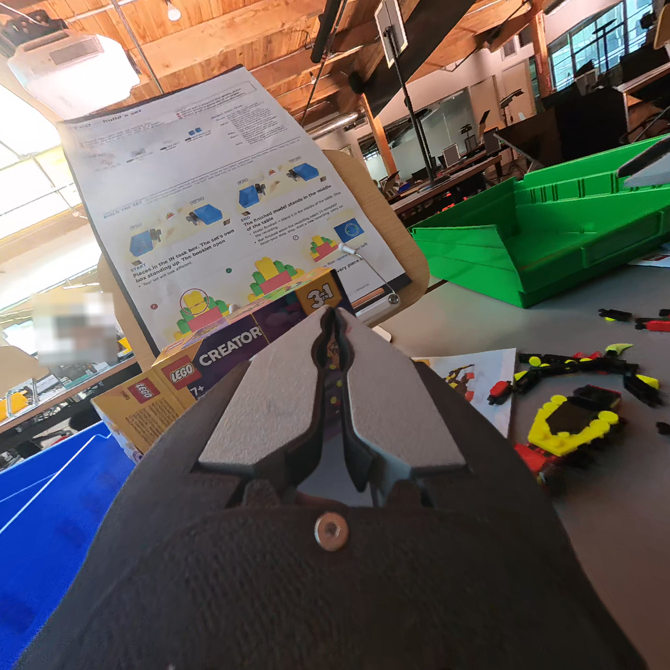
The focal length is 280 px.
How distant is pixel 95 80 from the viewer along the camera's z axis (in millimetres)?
2180

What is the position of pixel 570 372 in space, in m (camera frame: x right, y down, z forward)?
(0.174, 0.028, 0.207)

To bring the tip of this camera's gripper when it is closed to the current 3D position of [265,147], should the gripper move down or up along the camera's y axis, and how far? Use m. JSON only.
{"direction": "up", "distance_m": 0.232}

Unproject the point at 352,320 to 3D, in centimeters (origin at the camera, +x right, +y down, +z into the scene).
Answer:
(0.7, -0.6, 11.7)

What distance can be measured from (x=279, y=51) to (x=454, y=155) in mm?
3224

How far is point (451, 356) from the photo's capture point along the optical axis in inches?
11.70

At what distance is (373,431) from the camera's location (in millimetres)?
72

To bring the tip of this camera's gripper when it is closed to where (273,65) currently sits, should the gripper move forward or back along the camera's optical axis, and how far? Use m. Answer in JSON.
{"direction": "forward", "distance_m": 4.397}

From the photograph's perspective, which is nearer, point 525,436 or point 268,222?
point 525,436

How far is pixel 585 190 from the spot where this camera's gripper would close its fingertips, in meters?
0.464

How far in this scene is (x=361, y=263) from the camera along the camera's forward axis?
1.108 feet

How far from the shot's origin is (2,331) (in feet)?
13.340

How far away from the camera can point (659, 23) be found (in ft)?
6.463

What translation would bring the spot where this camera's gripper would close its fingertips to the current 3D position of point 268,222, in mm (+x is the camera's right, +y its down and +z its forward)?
(-79, -120, 185)

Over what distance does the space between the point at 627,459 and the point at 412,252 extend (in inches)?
10.58

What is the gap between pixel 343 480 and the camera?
21.7 centimetres

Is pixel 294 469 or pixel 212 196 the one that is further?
pixel 212 196

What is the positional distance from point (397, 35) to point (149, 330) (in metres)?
2.497

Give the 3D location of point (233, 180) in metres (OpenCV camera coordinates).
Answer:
(-0.126, -0.191, 0.348)

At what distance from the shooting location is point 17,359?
4.860ft

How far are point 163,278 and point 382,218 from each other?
0.268 m

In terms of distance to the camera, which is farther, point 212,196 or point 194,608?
point 212,196

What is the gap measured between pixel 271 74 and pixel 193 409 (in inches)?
246.80

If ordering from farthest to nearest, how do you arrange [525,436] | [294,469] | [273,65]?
[273,65] > [525,436] > [294,469]

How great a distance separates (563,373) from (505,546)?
21.6 cm

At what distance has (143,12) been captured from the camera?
2840 millimetres

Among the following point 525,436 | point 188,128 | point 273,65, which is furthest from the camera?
point 273,65
